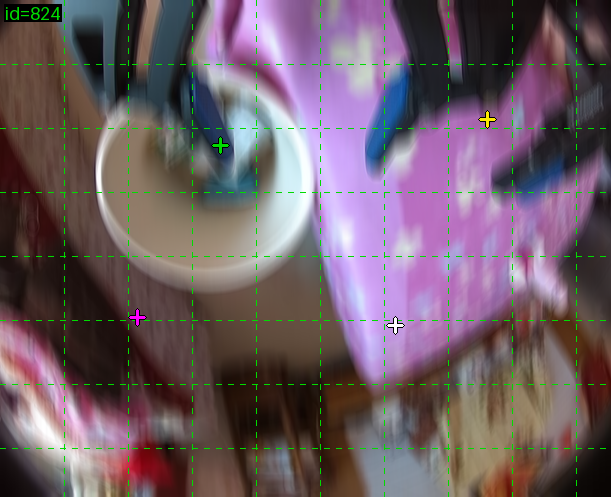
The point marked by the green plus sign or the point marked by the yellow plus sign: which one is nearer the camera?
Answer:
point marked by the green plus sign
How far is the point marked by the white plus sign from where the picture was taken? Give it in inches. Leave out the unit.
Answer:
12.9
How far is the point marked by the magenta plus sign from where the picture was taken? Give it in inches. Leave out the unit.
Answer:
17.4
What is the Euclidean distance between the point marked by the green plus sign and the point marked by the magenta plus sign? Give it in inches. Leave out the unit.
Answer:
22.4
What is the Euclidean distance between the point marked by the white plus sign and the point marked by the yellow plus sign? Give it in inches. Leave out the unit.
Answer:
12.2
